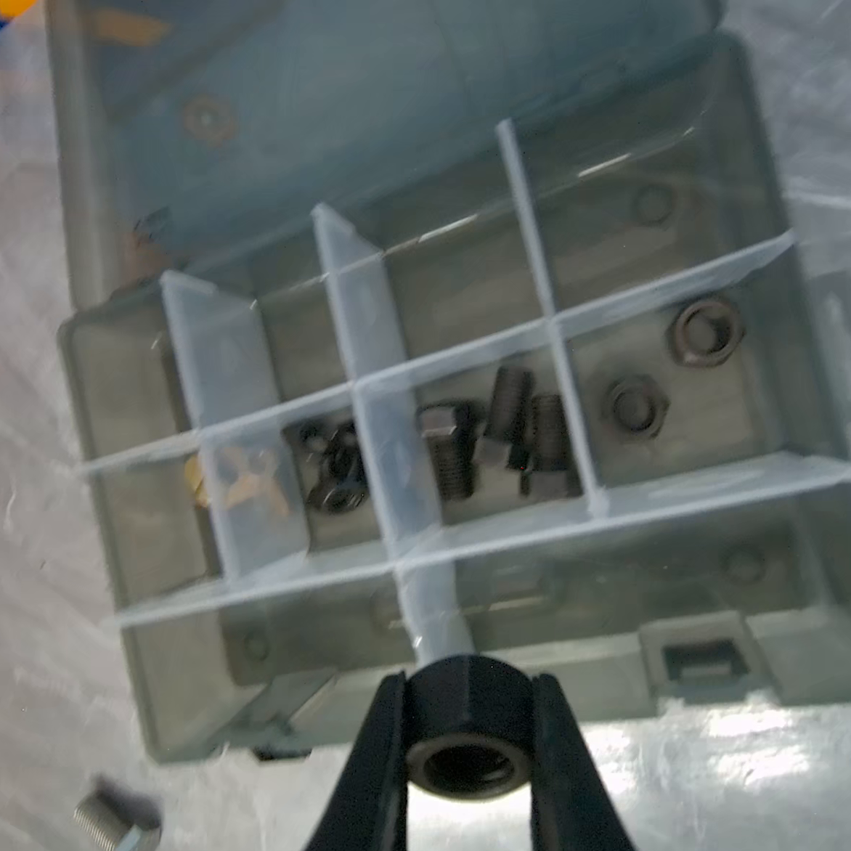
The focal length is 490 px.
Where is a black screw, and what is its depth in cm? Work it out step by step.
Pixel: (512, 388)
Opposite edges: (493, 465), (520, 367)
Size in the image = √((520 − 493)² + (465 − 367)²) = 102 px
Actual size ≈ 4.0 cm
Depth = focal length × actual size ÷ size in the image = 490 × 4.0 ÷ 102 = 19.2 cm
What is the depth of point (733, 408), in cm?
19.4
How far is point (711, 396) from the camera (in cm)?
19.7
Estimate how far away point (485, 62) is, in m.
0.217
